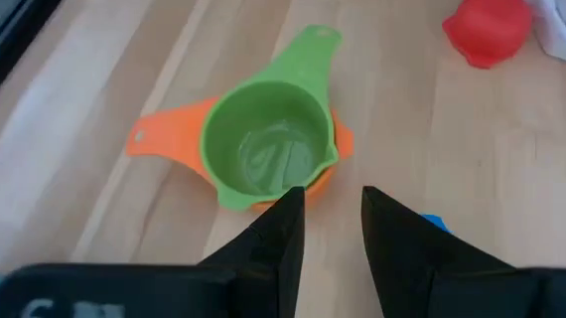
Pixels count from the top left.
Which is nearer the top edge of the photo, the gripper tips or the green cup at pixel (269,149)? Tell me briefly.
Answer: The green cup at pixel (269,149) is nearer the top of the photo than the gripper tips.
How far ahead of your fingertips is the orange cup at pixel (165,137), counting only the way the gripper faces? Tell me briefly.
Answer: Around 10.0 cm to go.
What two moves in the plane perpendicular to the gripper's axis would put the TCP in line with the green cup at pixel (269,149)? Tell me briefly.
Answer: It's 3.4 cm to the left and 2.9 cm down.
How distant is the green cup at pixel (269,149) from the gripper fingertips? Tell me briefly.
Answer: 13.1 cm.
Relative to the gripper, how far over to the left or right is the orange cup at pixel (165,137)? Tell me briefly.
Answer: It's 9.9 cm to the left.
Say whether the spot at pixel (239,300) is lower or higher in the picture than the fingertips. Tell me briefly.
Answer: In the picture, the spot at pixel (239,300) appears lower than the fingertips.
